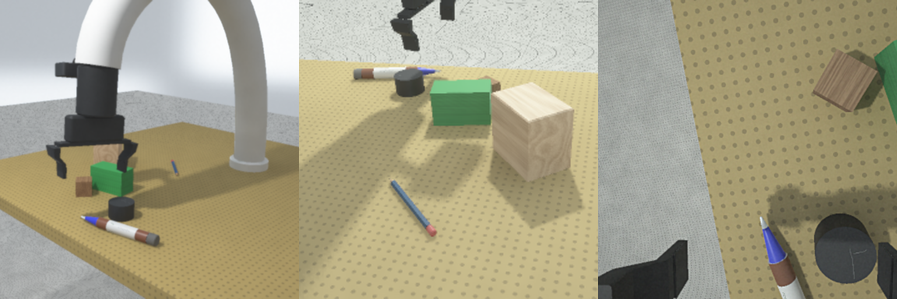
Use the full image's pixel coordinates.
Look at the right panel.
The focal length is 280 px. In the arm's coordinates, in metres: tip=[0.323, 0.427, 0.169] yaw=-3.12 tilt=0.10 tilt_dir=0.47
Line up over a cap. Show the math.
Cap: at (844, 249)
Going straight down, the gripper lands at: (790, 211)
Gap right in the picture ≈ 0.041 m
Gap up in the picture ≈ -0.016 m
Picture right, in the arm's axes = (cos(yaw), sin(yaw)) = (cos(-3.12), sin(-3.12)) = (-1.000, -0.022)
Picture up, in the arm's axes = (-sin(yaw), cos(yaw)) = (0.022, -1.000)
Move = gap right × picture right + gap up × picture up = 0.041 × (-1.000, -0.022) + (-0.016) × (0.022, -1.000) = (-0.041, 0.015) m
New position = tip + move = (0.323, 0.427) + (-0.041, 0.015) = (0.282, 0.442) m
Length of the move = √((-0.041)² + 0.015²) = 0.044 m
Lined up already (within 0.02 m)? 0.044 ≥ 0.02, so no
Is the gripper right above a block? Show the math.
Block: at (844, 81)
Going straight down, the gripper lands at: (790, 211)
Gap right in the picture ≈ 0.036 m
Gap up in the picture ≈ 0.103 m
Picture right, in the arm's axes = (cos(yaw), sin(yaw)) = (cos(-3.12), sin(-3.12)) = (-1.000, -0.022)
Picture up, in the arm's axes = (-sin(yaw), cos(yaw)) = (0.022, -1.000)
Move = gap right × picture right + gap up × picture up = 0.036 × (-1.000, -0.022) + 0.103 × (0.022, -1.000) = (-0.034, -0.104) m
New position = tip + move = (0.323, 0.427) + (-0.034, -0.104) = (0.289, 0.323) m
Length of the move = √((-0.034)² + (-0.104)²) = 0.109 m
Lined up (within 0.02 m)? 0.109 ≥ 0.02, so no
